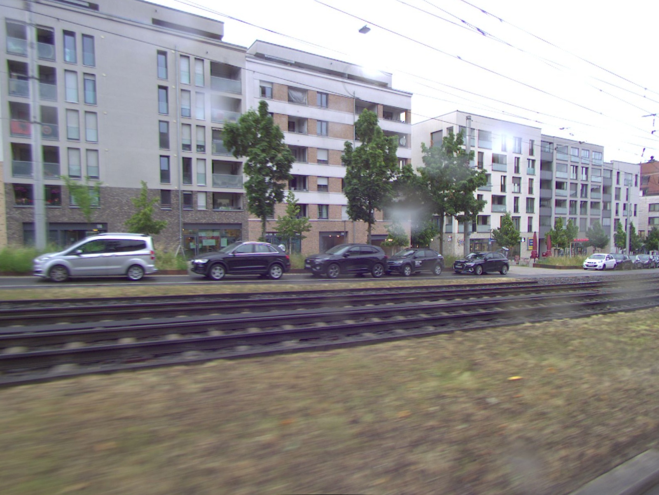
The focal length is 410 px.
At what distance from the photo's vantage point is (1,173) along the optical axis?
1173 inches

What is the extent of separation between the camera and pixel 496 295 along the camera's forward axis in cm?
1186

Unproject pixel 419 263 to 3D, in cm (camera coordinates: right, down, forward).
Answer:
(521, 88, 2334)

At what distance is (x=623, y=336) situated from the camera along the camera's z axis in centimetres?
614

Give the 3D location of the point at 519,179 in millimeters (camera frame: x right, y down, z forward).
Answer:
(29190, -10094, 62437)

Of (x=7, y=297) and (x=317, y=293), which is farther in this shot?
(x=317, y=293)

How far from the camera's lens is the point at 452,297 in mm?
11171

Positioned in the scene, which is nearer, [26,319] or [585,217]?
[26,319]

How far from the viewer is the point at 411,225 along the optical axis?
52140 millimetres

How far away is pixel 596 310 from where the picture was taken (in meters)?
8.46

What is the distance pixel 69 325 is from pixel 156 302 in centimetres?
275

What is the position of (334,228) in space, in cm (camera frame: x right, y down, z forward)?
(58, -205, 4508)

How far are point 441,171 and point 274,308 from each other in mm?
21399

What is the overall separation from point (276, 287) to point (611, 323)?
8157 mm

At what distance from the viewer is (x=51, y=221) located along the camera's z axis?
3167cm

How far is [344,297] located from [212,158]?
33.2m

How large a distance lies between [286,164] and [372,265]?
6747 millimetres

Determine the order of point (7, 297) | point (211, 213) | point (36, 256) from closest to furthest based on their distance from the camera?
point (7, 297), point (36, 256), point (211, 213)

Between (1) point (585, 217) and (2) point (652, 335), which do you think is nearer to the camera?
(2) point (652, 335)

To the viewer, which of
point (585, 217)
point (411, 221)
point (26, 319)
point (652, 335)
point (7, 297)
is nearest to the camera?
point (652, 335)

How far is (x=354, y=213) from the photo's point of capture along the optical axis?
24.9 m

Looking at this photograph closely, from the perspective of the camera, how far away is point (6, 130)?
29.8 m

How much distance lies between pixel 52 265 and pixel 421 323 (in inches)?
546
